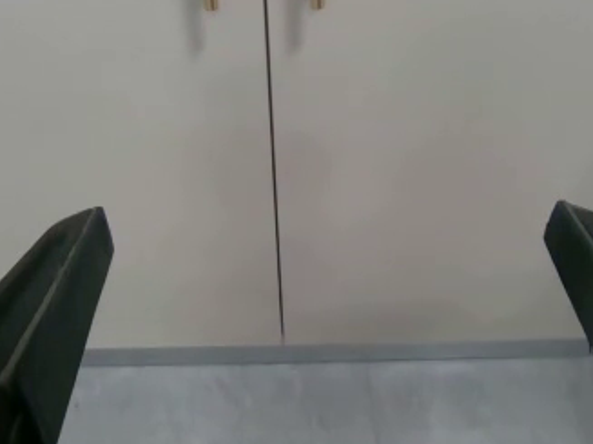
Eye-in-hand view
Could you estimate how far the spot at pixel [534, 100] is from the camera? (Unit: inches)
22.3 inches
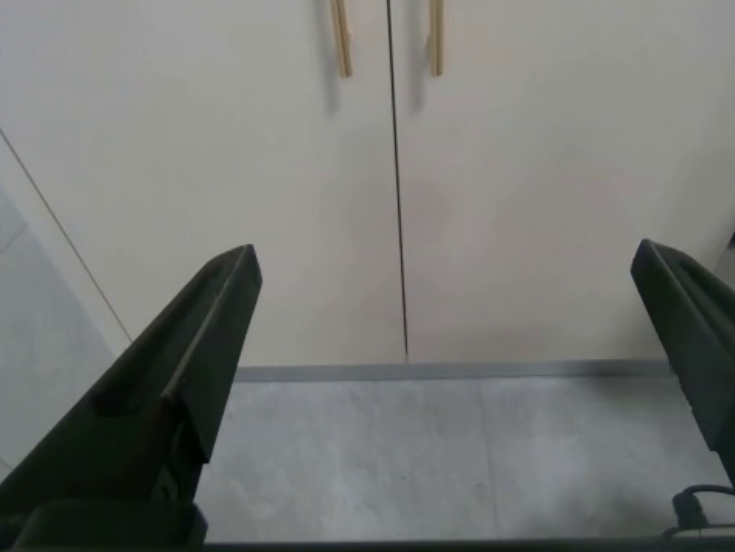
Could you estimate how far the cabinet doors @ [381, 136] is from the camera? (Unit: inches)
21.8 inches
